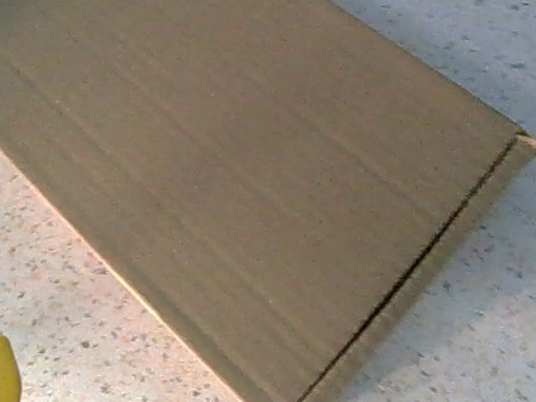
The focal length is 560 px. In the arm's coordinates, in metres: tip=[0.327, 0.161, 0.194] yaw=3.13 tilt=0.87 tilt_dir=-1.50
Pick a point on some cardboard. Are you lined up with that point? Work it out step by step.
Cardboard: pixel (262, 163)
Where the gripper would land, going straight down: (328, 383)
Gap right in the picture ≈ -0.026 m
Gap up in the picture ≈ 0.091 m
Picture right, in the arm's axes = (cos(yaw), sin(yaw)) = (cos(3.13), sin(3.13)) = (-1.000, 0.012)
Picture up, in the arm's axes = (-sin(yaw), cos(yaw)) = (-0.012, -1.000)
Move = gap right × picture right + gap up × picture up = -0.026 × (-1.000, 0.012) + 0.091 × (-0.012, -1.000) = (0.025, -0.091) m
Target = tip + move = (0.327, 0.161) + (0.025, -0.091) = (0.352, 0.070) m
Length of the move = √(0.025² + (-0.091)²) = 0.094 m
Lined up (within 0.02 m)? 0.094 ≥ 0.02, so no
